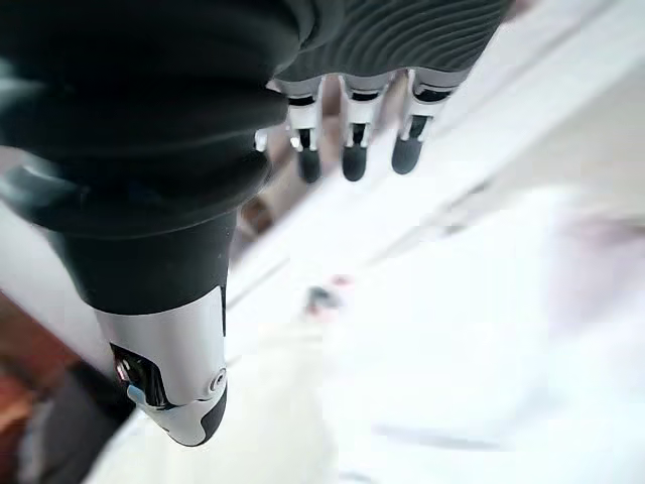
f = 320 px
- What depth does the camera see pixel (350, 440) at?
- 252 millimeters.
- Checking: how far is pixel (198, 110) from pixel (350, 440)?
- 269 millimeters.
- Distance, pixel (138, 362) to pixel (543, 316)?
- 249 millimeters.
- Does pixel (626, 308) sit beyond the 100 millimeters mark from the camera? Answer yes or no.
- Yes.
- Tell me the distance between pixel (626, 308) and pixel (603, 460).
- 91 millimeters.
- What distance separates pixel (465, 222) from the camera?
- 359 millimeters.
